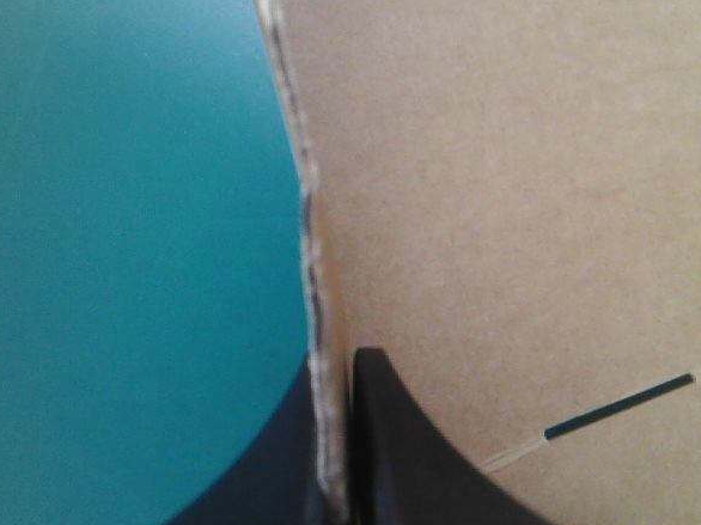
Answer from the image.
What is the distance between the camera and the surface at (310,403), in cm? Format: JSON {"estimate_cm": 9.4}
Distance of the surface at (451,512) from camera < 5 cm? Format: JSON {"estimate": false}
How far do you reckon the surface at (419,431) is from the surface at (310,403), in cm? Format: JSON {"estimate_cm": 1.8}
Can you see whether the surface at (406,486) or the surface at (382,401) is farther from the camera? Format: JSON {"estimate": "surface at (382,401)"}
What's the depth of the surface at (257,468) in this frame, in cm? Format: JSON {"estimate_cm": 7.7}
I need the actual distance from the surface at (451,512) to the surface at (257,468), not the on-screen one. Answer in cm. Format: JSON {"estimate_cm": 2.5}
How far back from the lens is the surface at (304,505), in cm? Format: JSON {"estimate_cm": 6.8}
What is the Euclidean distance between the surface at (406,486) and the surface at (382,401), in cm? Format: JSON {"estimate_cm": 2.3}
